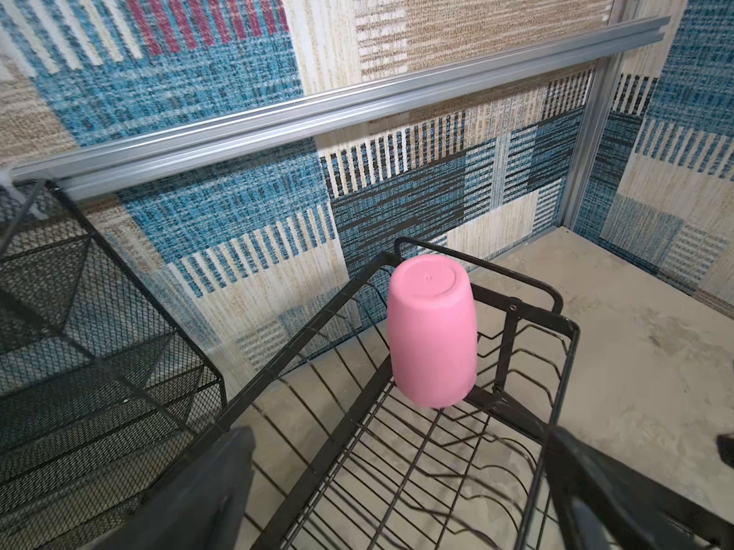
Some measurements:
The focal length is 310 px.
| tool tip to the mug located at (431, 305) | 11.7 cm |
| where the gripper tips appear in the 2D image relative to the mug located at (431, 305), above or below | Below |
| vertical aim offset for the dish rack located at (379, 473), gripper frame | Down by 31.8 cm |
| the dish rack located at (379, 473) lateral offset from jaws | Left by 2.7 cm |
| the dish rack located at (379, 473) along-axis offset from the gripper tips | 18.3 cm |
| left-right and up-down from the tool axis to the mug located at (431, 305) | Right by 2.1 cm, down by 2.6 cm |
